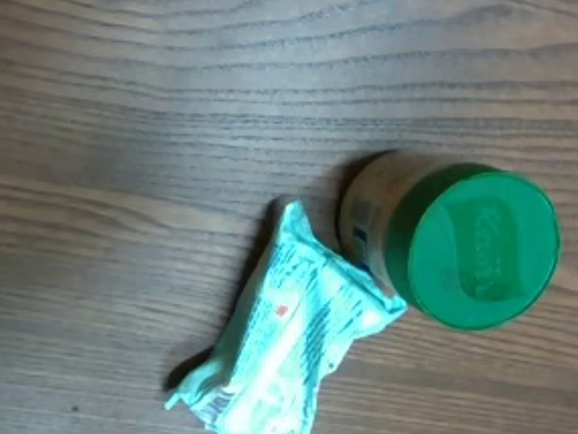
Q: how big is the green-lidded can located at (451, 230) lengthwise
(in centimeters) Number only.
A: 9.5
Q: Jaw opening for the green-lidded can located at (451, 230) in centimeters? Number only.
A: 6.0
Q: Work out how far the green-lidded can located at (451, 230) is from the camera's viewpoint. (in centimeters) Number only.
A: 25.4
